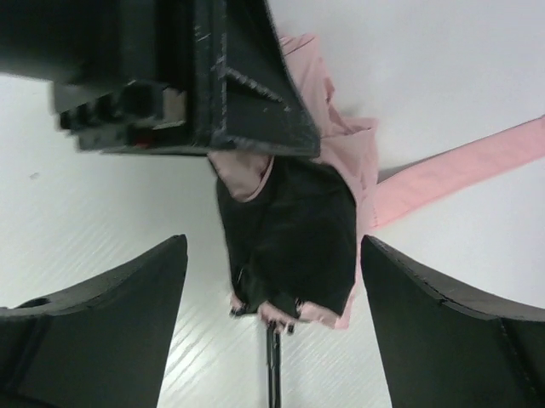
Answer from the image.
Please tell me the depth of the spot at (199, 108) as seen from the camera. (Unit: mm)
109
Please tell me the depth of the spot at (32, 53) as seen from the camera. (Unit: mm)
99
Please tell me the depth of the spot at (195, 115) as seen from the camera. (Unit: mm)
109
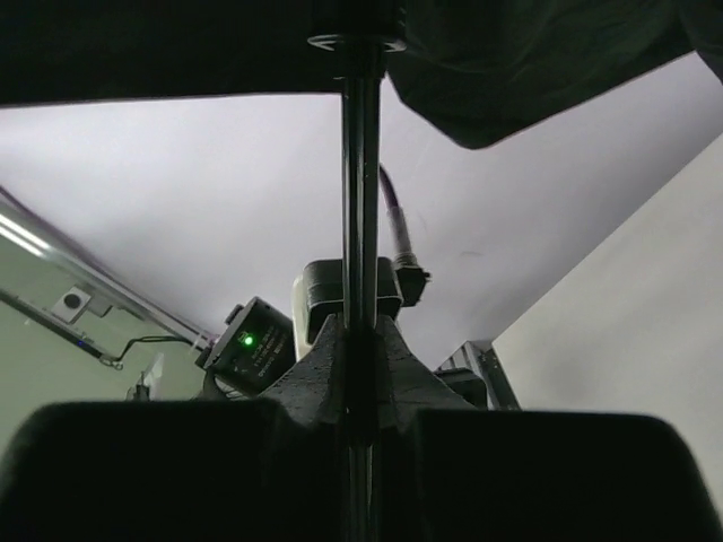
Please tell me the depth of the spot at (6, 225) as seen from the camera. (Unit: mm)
644
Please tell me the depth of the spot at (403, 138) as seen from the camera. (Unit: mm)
658
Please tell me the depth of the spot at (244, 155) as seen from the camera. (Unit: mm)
658
